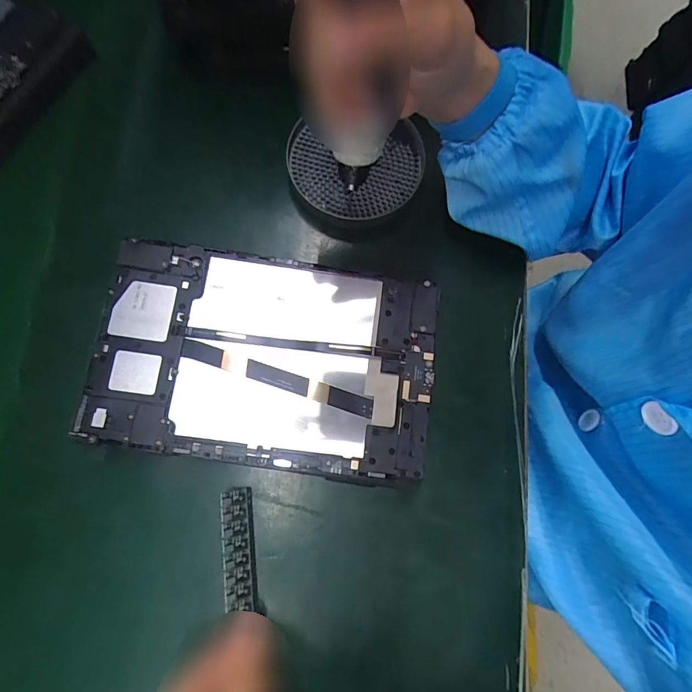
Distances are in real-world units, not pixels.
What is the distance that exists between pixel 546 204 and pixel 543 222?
0.015 meters

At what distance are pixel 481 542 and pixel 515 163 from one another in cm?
26.6

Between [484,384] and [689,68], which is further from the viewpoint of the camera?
[689,68]

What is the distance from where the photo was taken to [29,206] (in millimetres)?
354

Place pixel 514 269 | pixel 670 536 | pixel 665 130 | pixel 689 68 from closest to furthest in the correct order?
pixel 670 536 < pixel 665 130 < pixel 514 269 < pixel 689 68

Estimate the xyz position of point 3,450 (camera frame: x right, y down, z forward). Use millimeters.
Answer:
(-248, 76, 300)

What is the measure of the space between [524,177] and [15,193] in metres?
0.409

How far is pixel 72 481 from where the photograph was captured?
11.46 inches

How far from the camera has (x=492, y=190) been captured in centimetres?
28.1

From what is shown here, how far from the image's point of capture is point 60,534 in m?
0.287

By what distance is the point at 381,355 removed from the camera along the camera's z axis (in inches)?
11.94

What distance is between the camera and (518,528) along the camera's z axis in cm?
31.0

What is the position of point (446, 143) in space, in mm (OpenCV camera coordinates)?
(68, -137, 280)

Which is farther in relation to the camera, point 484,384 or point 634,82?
point 634,82

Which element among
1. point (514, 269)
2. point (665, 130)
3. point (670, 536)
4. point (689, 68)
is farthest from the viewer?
point (689, 68)

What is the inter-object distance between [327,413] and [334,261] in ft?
0.434

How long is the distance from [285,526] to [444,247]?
0.251m

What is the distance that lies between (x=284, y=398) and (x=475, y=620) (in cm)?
20.9

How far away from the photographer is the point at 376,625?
0.973ft

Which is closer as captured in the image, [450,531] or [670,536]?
[670,536]

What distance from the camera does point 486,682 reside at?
291 mm

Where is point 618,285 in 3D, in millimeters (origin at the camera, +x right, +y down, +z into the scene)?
(203, -45, 310)

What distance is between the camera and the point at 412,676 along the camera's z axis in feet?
0.956
